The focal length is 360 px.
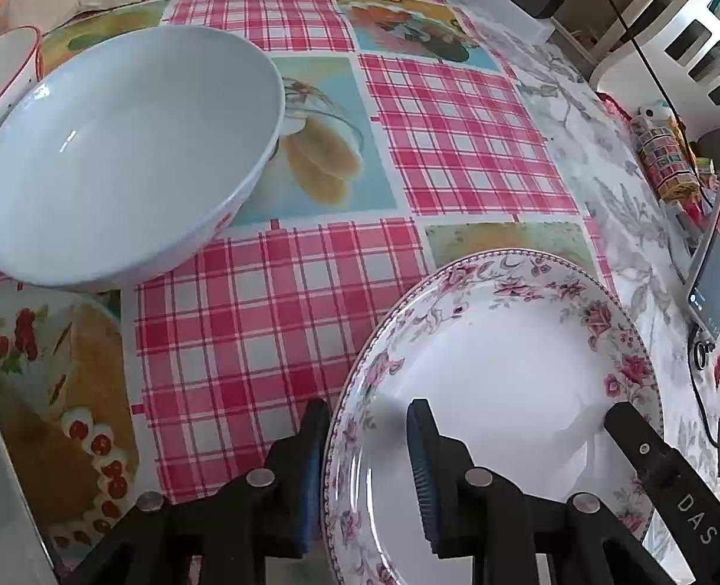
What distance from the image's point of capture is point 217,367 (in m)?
0.12

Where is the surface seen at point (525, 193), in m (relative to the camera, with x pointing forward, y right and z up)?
(0.189, 0.095, 0.058)

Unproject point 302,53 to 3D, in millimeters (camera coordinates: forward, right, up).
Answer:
(183, -35, 145)

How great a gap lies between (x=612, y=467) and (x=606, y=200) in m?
0.18

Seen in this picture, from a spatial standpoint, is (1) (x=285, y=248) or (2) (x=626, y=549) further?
(1) (x=285, y=248)

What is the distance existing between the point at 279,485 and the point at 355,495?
1.87 inches

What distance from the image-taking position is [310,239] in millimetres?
146

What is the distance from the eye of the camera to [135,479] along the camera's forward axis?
0.10 metres

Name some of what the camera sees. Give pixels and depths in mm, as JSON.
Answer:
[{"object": "counter", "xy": [271, 325], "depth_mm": 131}, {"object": "larger plain white glazed bowl", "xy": [129, 148], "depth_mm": 110}]

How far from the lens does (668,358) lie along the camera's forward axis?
0.618ft

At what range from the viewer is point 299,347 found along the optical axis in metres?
0.13

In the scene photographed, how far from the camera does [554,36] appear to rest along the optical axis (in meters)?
0.33

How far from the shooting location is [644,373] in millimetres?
142

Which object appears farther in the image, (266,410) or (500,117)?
(500,117)

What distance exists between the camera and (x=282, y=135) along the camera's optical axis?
16.0 cm

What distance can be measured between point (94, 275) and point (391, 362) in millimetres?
96

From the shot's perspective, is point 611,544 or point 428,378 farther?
point 428,378

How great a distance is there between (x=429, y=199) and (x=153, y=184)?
121mm
